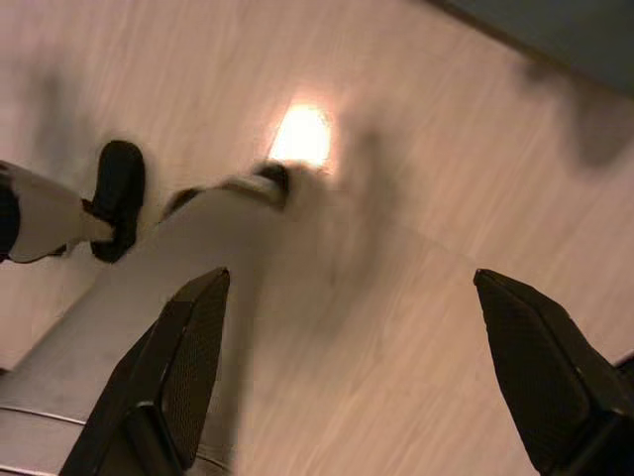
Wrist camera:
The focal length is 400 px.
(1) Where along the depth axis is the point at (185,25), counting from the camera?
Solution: 566 millimeters
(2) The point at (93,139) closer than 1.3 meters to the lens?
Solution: yes
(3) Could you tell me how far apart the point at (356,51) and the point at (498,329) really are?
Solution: 543 millimeters
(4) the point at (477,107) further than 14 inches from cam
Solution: yes
